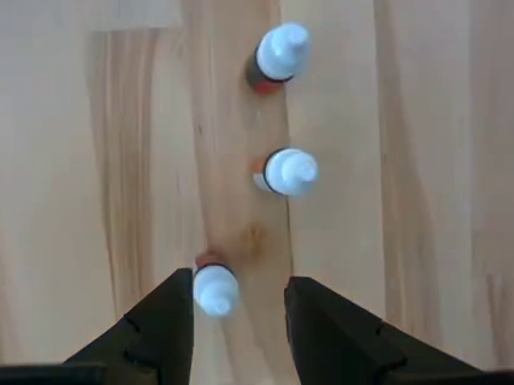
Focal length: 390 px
Counting only the direction the gripper points, the white cap at x=214, y=284 is ahead of the jaw tips by 1 inch.
To line up with the small white-capped bottle at x=284, y=172, the gripper must shift right.
